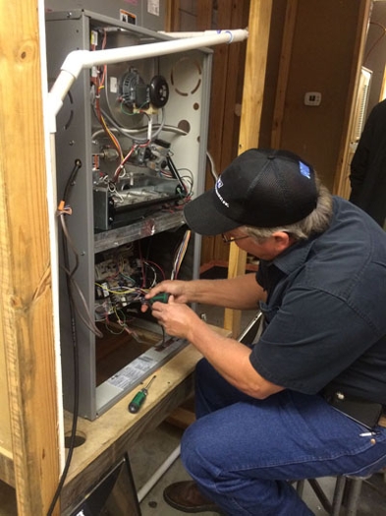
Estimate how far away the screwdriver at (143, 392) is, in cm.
115.3
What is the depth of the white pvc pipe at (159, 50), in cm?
82.2
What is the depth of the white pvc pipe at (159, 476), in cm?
148.7
